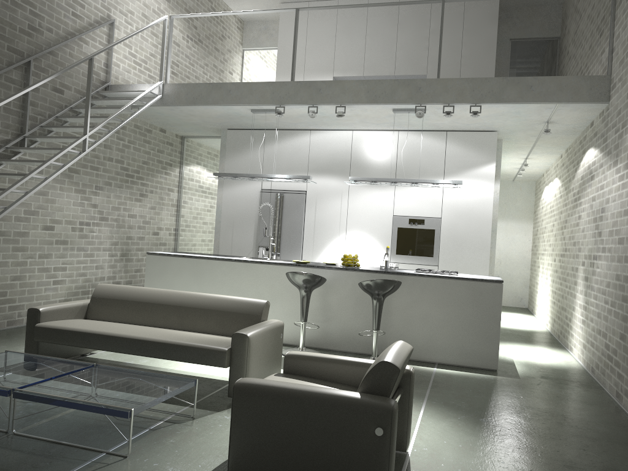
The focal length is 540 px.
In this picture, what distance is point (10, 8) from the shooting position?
614 cm

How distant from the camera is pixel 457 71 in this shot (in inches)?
392

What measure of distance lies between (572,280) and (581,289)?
2.24ft

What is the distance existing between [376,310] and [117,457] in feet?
10.6

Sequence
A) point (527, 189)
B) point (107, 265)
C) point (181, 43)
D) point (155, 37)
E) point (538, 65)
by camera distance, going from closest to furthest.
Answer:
point (107, 265) < point (155, 37) < point (181, 43) < point (538, 65) < point (527, 189)

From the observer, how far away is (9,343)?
566 centimetres

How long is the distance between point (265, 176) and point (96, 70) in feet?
9.21

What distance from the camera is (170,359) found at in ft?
14.0

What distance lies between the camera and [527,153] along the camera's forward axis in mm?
9340

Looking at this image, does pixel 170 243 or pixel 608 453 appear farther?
pixel 170 243

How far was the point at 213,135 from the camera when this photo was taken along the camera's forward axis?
9.64m

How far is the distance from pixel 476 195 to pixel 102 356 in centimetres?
533

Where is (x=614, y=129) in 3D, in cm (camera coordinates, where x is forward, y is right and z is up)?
(565, 313, 110)

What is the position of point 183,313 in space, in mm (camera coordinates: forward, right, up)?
(4977, -1198, -710)

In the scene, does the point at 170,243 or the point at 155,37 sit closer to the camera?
the point at 155,37

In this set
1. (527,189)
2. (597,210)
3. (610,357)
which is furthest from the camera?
(527,189)

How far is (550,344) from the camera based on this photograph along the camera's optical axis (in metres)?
7.81

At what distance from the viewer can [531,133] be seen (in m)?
7.75

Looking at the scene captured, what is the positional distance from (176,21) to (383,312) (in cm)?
645

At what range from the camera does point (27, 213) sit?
258 inches

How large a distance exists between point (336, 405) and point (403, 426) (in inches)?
35.2

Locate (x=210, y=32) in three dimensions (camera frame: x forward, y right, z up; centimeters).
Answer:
(1060, -203, 396)

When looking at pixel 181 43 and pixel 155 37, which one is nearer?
pixel 155 37
